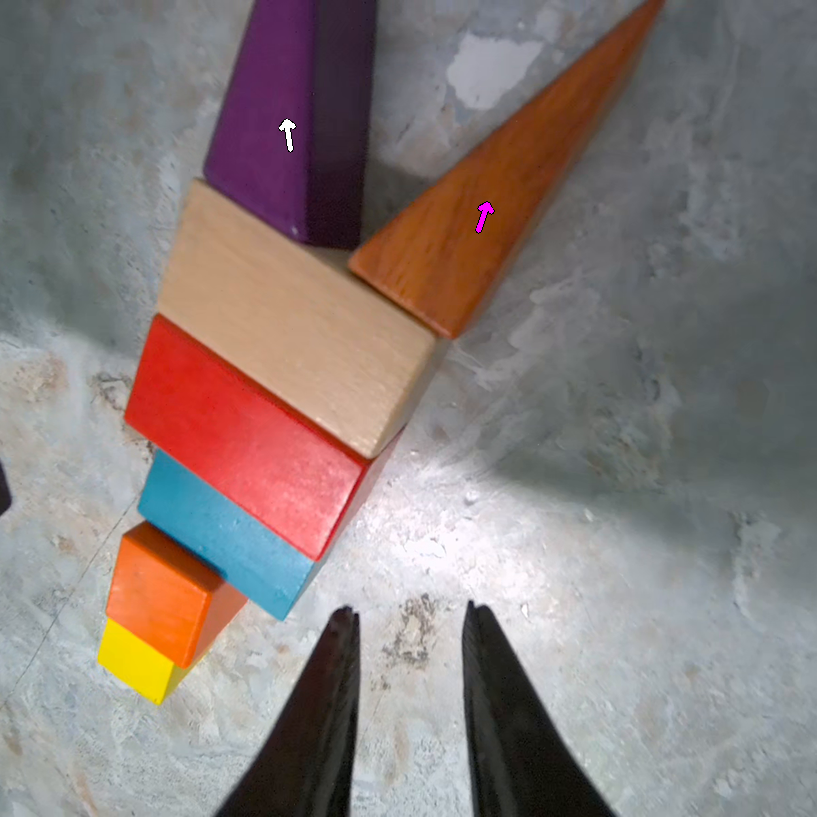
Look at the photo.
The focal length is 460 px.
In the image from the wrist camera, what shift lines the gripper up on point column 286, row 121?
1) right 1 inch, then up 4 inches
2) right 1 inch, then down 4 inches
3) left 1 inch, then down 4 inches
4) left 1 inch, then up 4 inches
4
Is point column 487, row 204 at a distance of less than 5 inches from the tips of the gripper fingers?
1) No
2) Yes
2
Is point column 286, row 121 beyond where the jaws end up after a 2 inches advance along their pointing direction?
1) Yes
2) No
2
